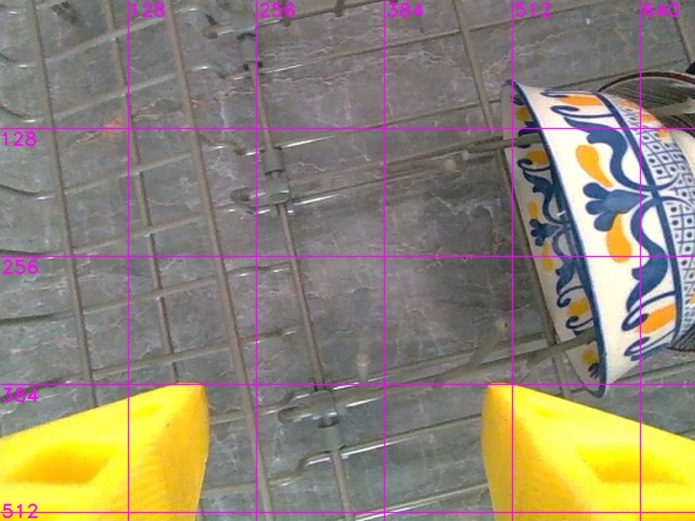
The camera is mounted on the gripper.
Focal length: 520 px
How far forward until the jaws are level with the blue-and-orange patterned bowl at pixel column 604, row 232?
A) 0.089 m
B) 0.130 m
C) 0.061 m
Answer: C) 0.061 m
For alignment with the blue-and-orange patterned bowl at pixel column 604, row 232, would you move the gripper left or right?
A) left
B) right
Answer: B) right
